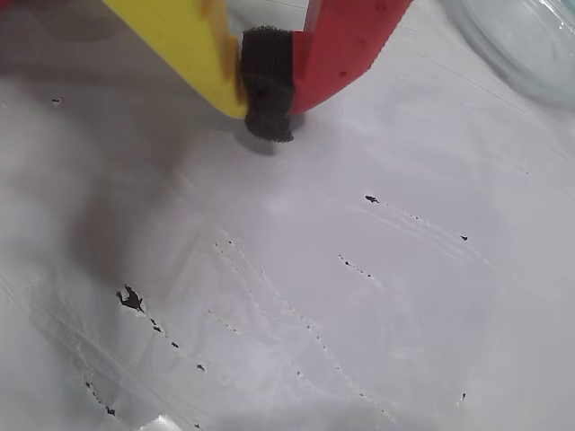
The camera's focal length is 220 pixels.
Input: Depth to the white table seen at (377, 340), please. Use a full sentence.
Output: The camera depth at the white table seen at (377, 340) is 86 mm.
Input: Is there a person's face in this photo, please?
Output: No, there isn't.
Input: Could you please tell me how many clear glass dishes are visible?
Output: One
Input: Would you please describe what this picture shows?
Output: A yellow finger and a red finger of a gripper hold a small dark grey piece above a scuffed, whitish surface with black marks, with part of a clear glass dish at the top right.
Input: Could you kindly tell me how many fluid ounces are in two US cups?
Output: 16 US fluid ounces
